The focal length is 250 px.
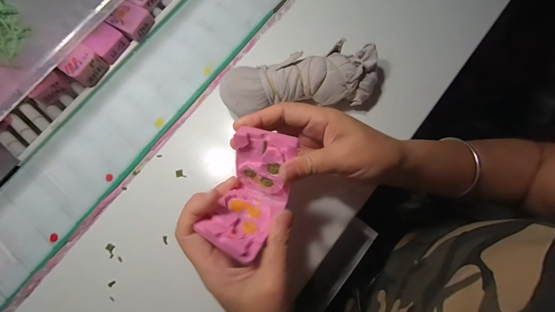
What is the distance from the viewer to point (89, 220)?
0.329 m

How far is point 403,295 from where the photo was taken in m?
0.267

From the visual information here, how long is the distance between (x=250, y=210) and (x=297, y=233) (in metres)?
0.109

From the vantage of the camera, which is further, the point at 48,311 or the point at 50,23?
the point at 48,311

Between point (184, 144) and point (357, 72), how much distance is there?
0.243 metres

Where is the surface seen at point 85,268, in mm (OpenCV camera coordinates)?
(-235, 138, 311)

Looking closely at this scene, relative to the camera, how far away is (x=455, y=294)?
0.203m

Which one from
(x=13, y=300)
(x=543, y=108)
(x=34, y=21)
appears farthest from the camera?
(x=543, y=108)

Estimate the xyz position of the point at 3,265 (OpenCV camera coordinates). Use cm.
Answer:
(-33.8, 13.5, 31.4)

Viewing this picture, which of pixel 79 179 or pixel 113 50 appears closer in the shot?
pixel 79 179

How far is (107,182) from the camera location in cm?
33.2

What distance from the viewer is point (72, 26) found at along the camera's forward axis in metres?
0.281

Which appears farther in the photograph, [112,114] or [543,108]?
[543,108]

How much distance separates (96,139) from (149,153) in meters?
0.071

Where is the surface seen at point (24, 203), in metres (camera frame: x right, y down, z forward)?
(-0.326, 0.061, 0.329)

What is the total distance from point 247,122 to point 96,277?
0.278 m

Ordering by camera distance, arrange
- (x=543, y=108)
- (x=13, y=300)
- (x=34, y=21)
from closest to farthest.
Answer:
1. (x=34, y=21)
2. (x=13, y=300)
3. (x=543, y=108)

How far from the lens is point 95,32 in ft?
1.184

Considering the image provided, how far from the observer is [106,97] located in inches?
14.00

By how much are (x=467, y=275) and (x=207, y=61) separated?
373 millimetres

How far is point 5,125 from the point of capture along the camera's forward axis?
1.198ft

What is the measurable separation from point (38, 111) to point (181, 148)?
0.226m

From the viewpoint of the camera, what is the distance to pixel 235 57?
0.371 m
